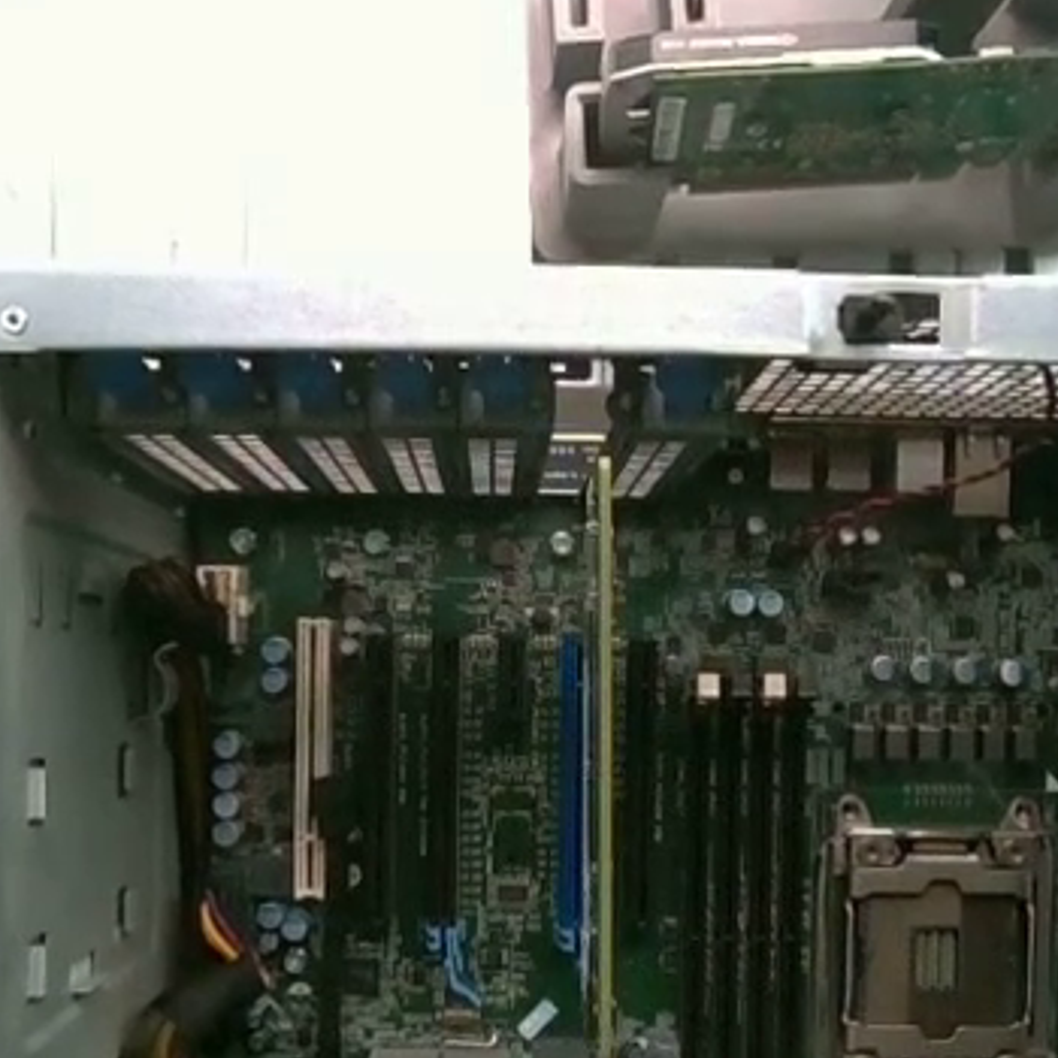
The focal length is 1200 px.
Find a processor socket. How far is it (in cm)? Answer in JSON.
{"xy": [935, 920], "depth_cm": 37.7}
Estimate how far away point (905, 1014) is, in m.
0.377
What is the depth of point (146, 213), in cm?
38.7
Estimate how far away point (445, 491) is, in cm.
36.2
